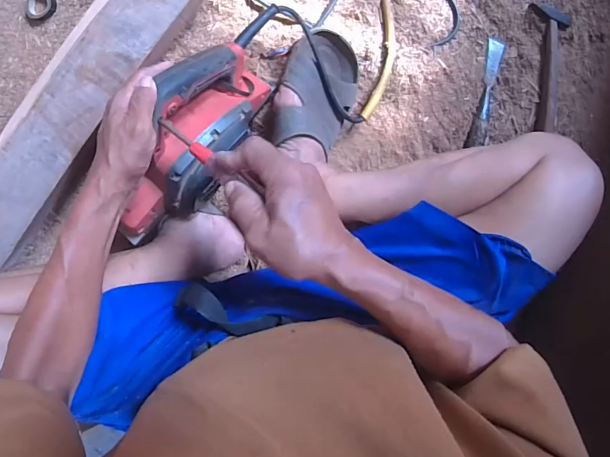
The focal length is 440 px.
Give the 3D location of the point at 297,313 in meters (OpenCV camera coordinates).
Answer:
(-0.005, 0.081, 0.420)

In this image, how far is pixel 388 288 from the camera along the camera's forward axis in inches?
13.67

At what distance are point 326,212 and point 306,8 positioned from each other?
0.355 meters

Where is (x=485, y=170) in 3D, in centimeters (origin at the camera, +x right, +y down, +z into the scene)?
(20.8, -5.7, 46.4)

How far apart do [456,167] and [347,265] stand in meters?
0.216

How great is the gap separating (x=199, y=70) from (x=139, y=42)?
0.105 meters

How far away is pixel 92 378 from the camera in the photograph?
39.5cm

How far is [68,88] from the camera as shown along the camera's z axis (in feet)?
1.487

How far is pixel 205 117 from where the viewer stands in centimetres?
48.1

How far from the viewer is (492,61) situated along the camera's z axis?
63.1 cm

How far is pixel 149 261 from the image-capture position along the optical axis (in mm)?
510

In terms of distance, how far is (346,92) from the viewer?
58.5 cm

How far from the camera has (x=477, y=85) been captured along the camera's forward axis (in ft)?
2.071

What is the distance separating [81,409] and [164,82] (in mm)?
371

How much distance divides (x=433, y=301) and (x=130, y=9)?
455 mm

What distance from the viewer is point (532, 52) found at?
0.627 meters

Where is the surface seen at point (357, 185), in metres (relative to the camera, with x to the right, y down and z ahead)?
(0.063, -0.049, 0.520)

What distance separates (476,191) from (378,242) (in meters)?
0.125
